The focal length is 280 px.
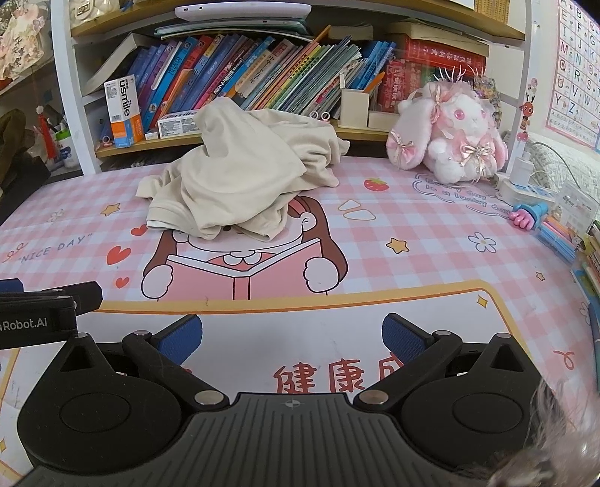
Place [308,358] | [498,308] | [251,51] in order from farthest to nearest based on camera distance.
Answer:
[251,51]
[498,308]
[308,358]

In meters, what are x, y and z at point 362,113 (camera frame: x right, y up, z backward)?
(0.133, 0.248, -0.458)

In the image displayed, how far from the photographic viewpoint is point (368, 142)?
0.488m

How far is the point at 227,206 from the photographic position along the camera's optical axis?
0.864ft

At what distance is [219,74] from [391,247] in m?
0.440

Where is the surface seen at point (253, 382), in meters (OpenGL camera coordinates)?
(-0.024, -0.091, -0.172)

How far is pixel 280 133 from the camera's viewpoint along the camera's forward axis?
1.068 feet

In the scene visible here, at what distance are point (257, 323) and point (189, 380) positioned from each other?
0.495 feet

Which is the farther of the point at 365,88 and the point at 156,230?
the point at 365,88

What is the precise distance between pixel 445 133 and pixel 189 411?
46.1 cm

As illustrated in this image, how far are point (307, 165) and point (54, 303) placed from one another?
310 millimetres

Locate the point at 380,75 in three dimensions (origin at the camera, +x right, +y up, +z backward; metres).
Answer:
(0.166, 0.315, -0.419)

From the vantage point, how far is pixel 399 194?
36.6cm

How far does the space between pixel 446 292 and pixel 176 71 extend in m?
0.573

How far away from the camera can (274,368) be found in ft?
0.592

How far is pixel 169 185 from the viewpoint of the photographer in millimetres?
317

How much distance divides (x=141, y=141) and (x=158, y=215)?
0.298m

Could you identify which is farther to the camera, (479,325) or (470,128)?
(470,128)

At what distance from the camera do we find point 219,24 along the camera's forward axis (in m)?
0.351

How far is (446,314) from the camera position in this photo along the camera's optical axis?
213 mm

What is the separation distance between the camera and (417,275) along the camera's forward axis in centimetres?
25.0

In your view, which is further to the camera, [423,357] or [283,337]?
[283,337]

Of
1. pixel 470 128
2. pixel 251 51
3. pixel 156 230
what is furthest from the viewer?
pixel 251 51
